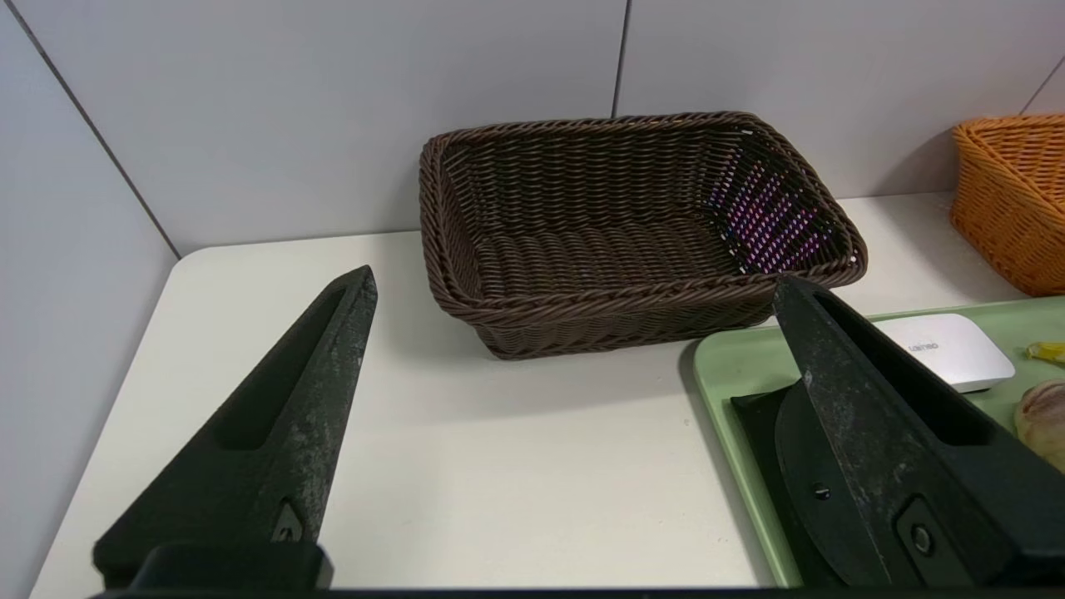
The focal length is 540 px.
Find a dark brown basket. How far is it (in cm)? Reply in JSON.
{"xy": [616, 227], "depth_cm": 50.6}
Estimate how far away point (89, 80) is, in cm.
37.0
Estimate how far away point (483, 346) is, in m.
0.426
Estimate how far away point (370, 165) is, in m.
0.457
